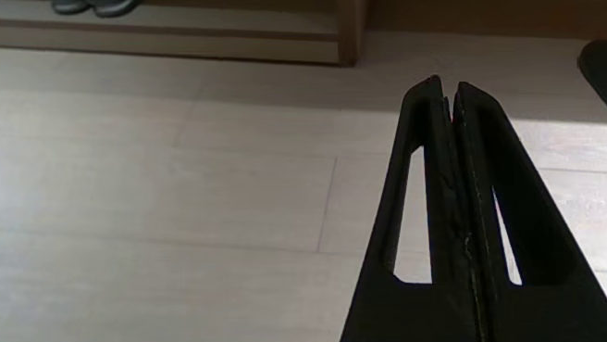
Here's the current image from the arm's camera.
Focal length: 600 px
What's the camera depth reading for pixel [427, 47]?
1.21 m
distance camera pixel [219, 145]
1.08 m
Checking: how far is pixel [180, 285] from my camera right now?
0.90 m
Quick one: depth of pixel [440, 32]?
1.24 m
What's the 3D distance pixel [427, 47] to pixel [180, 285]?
0.68 m
